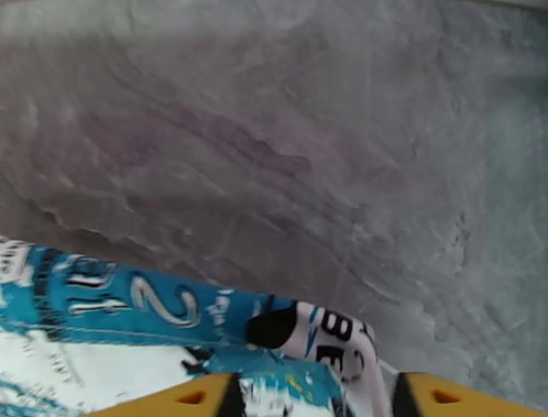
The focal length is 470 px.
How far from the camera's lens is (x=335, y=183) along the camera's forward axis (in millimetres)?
266

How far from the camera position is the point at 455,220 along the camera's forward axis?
0.260 m

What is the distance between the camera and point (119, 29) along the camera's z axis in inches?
11.35

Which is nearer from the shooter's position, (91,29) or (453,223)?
(453,223)

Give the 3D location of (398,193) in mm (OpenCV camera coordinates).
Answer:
(72, -8, 264)

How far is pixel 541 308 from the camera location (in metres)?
0.249

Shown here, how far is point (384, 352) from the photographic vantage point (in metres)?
0.249

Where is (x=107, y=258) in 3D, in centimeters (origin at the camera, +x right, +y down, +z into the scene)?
(-9.9, 3.1, 26.3)

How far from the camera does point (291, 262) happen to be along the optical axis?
259mm

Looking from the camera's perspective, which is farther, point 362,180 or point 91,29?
point 91,29

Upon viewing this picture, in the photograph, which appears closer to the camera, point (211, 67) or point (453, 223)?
point (453, 223)

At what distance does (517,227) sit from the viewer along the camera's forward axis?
258 millimetres

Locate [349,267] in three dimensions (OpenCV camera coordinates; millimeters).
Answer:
(42, 34, 258)

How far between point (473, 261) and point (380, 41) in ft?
0.493

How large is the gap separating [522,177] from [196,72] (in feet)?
0.711

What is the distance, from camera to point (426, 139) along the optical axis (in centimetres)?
26.9

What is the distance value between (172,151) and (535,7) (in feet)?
0.934

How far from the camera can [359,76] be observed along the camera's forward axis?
27.7 centimetres

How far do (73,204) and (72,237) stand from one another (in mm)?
20

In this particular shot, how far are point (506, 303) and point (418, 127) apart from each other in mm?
122

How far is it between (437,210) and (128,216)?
0.182 meters
